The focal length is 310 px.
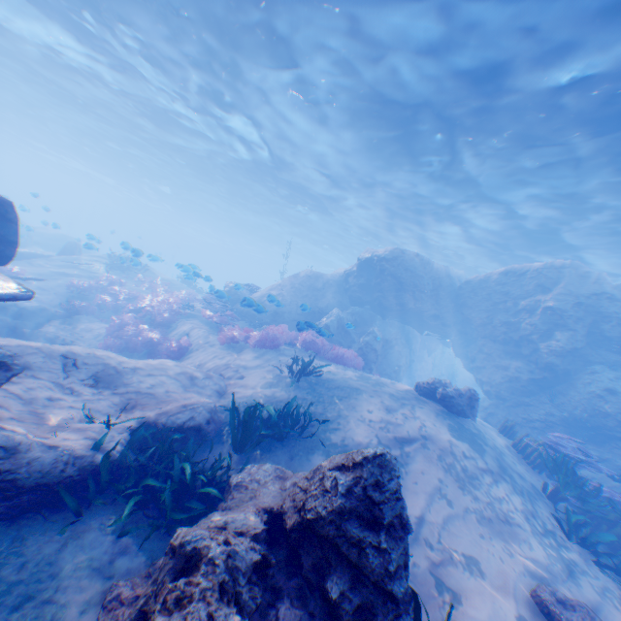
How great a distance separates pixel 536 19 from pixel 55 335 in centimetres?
1842

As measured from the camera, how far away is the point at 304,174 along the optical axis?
21734 mm

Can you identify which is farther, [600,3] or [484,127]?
[484,127]

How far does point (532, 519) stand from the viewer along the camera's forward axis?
6.79 meters

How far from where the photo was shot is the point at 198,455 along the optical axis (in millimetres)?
5781

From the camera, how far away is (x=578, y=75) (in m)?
9.08

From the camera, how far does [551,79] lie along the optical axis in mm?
9461

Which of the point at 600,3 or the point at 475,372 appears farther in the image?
the point at 475,372

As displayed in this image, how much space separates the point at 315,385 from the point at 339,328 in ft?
22.5

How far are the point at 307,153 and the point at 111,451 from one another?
738 inches

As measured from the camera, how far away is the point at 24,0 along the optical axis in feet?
47.2

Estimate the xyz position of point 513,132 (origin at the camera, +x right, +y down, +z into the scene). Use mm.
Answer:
(7795, -6827, 11906)

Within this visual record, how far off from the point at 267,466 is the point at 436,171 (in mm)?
16481

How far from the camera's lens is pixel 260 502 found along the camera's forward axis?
12.1 ft

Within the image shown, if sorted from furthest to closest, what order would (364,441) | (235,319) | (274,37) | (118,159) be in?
(118,159) → (235,319) → (274,37) → (364,441)

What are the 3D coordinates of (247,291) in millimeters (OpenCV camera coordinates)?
(-4063, -1228, 20156)

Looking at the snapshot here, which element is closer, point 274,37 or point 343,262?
point 274,37

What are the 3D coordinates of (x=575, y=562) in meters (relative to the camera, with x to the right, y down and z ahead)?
(5.26, 4.99, 6.16)

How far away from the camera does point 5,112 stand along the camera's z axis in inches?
1264

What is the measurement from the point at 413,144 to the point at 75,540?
16988mm

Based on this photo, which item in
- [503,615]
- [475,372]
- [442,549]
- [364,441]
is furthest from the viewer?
[475,372]

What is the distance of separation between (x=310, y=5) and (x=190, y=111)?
11782 millimetres

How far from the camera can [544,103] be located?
33.8ft
